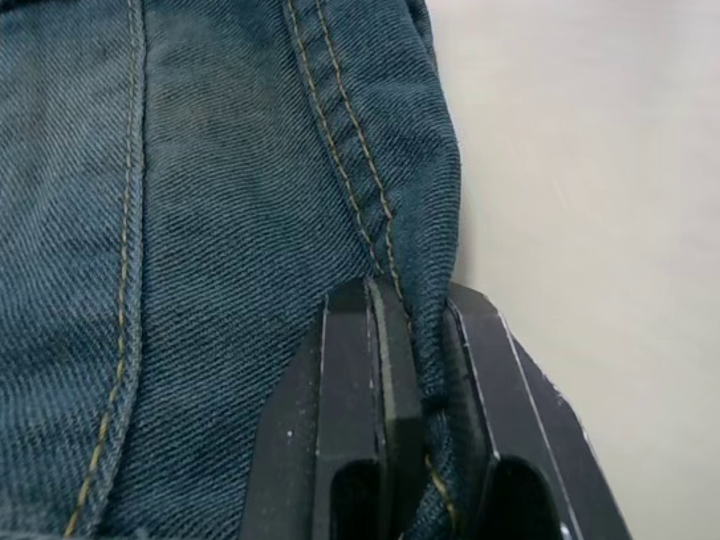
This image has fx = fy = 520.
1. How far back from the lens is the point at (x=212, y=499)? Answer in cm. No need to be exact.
8 centimetres from the camera.
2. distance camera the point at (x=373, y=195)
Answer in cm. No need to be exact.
The camera is 10 centimetres from the point at (x=373, y=195).
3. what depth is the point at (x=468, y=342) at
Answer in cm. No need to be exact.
The camera is 7 centimetres from the point at (x=468, y=342).
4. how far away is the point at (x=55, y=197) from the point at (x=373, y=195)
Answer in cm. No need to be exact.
It comes to 6 centimetres.
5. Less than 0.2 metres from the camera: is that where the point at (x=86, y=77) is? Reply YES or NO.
YES
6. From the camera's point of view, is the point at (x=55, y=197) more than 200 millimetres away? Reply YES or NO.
NO
